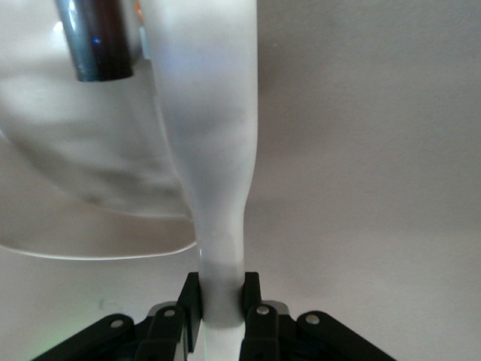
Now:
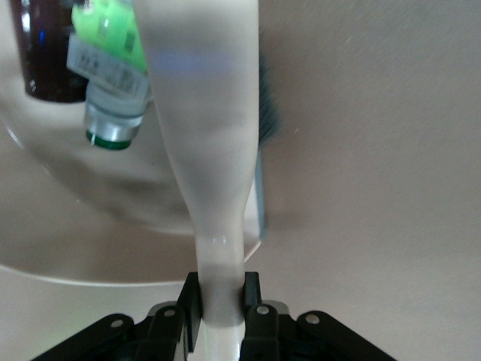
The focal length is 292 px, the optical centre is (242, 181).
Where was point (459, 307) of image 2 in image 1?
[398, 272]
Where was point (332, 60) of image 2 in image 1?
[266, 59]
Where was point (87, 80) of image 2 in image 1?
moved
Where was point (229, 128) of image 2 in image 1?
moved
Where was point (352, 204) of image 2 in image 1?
[297, 183]
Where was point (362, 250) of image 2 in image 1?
[311, 224]
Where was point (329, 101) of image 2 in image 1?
[268, 94]
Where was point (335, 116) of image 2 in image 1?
[274, 106]
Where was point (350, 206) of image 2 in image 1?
[296, 185]
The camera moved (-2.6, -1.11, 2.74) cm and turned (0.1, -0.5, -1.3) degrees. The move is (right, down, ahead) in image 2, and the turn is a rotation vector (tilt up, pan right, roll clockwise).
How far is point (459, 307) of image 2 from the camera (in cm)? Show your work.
Same point in image 1: (398, 272)
Lens distortion: small
With the camera's turn undone = (398, 272) rotated by (-0.1, 0.5, 1.3) degrees = (399, 277)
Shift in x = 399 - 459 = -60 px
Pixels from centre = 399 - 242 = 157 px
Depth = (focal length * move right - pixels from centre * move ahead) / shift = (292 * (-2.6) - 157 * 2.74) / (-60) = (-759.2 - 430.18) / (-60) = -1189.38 / (-60) = 19.8 cm
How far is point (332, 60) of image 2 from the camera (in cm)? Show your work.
Same point in image 1: (266, 59)
Lens distortion: small
With the camera's turn undone = (266, 59) rotated by (-0.1, 0.5, 1.3) degrees = (271, 60)
Shift in x = 271 - 332 = -61 px
Pixels from centre = 271 - 242 = 29 px
Depth = (focal length * move right - pixels from centre * move ahead) / shift = (292 * (-2.6) - 29 * 2.74) / (-61) = (-759.2 - 79.46) / (-61) = -838.66 / (-61) = 13.7 cm
